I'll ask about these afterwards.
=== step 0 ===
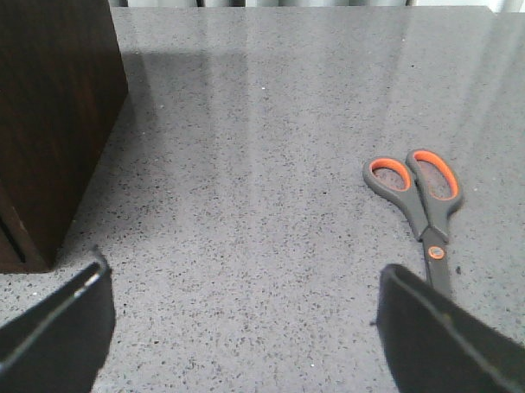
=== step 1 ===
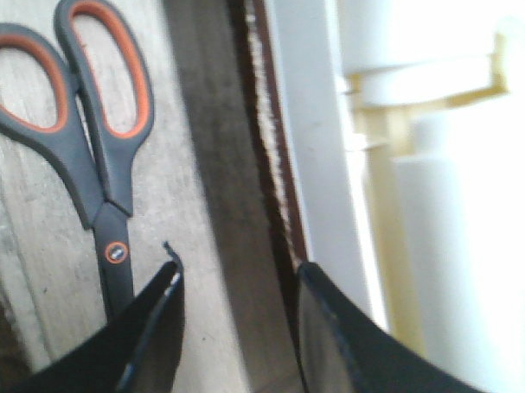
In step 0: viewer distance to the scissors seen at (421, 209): 0.34 metres
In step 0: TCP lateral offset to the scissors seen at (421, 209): Right: 0.14 metres
